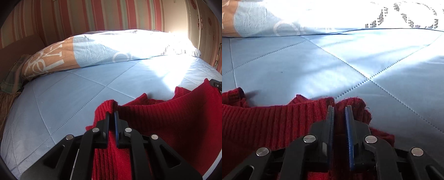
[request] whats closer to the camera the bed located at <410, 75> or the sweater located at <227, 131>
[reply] the sweater
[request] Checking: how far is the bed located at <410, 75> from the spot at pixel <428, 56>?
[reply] 11.1 cm
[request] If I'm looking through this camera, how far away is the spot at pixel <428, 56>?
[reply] 33.7 cm
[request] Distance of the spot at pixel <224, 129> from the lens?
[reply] 16.2 cm
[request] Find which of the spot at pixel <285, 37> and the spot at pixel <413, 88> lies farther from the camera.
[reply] the spot at pixel <285, 37>
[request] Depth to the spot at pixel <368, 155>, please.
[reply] 7.1 cm
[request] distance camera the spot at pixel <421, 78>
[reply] 28.6 cm
